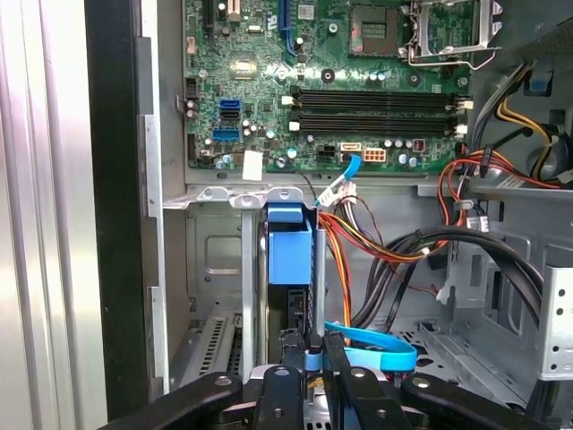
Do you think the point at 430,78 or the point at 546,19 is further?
the point at 430,78

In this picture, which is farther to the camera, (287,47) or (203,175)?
(203,175)

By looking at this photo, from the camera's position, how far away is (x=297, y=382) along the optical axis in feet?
0.346

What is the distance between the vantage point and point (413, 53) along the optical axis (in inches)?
11.81

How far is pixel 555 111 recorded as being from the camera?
324mm

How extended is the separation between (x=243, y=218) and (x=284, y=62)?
0.184 metres

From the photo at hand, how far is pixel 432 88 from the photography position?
0.307 meters

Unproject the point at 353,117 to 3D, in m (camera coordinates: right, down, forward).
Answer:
(0.057, -0.087, 0.304)

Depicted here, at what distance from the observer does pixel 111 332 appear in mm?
158

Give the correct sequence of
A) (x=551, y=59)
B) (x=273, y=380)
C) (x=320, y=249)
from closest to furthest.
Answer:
(x=273, y=380) < (x=320, y=249) < (x=551, y=59)

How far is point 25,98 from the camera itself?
0.310m

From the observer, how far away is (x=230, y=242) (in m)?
0.332

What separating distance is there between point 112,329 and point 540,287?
0.239 meters

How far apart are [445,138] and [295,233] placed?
0.694 ft

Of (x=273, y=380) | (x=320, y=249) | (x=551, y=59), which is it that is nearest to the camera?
(x=273, y=380)

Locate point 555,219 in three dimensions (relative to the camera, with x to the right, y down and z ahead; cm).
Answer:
(16.7, 0.0, 21.7)

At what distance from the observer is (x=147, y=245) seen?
158 millimetres

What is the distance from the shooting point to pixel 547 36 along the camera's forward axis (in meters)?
0.243

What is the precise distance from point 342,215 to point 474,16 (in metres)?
0.200

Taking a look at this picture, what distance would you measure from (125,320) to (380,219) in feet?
0.787

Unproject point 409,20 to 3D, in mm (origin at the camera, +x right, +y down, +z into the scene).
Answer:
(105, -170, 299)

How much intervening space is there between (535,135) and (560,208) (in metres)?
0.149
